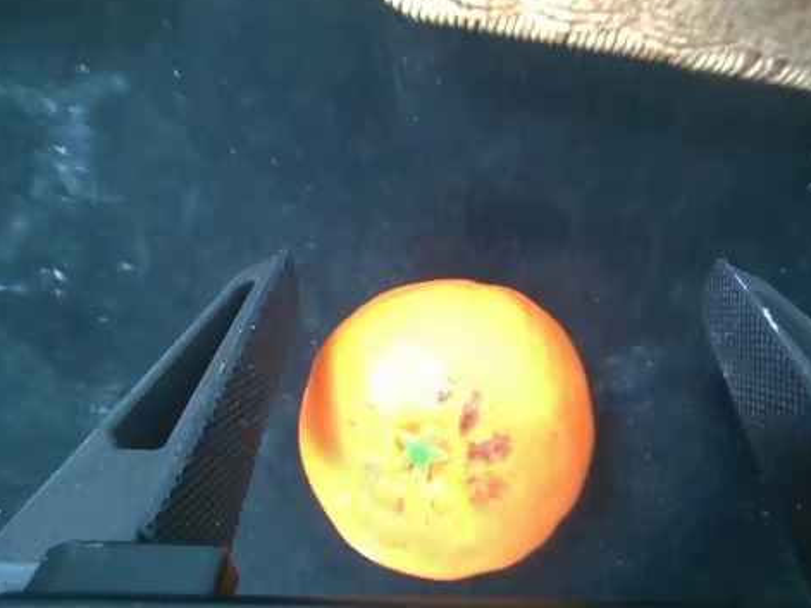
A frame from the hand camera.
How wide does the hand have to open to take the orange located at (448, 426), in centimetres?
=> I'd put it at 6.6 centimetres.
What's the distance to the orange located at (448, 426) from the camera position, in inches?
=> About 4.3 inches from the camera.
